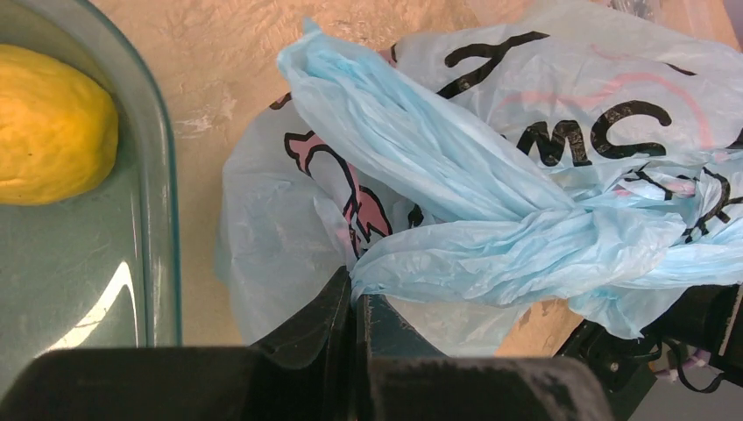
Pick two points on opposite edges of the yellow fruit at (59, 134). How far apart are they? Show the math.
True span ≈ 6.5 cm
Edges: (59, 60), (59, 200)
Span in the image = 200 - 60 = 140 px
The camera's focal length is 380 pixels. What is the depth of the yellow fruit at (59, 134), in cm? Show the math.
Depth = focal length × true span / span in the image = 380 × 6.5 / 140 = 17.6 cm
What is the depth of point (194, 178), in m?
0.242
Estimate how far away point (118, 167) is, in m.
0.225
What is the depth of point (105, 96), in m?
0.185
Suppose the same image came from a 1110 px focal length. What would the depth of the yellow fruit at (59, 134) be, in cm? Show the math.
Depth = focal length × true span / span in the image = 1110 × 6.5 / 140 = 51.5 cm
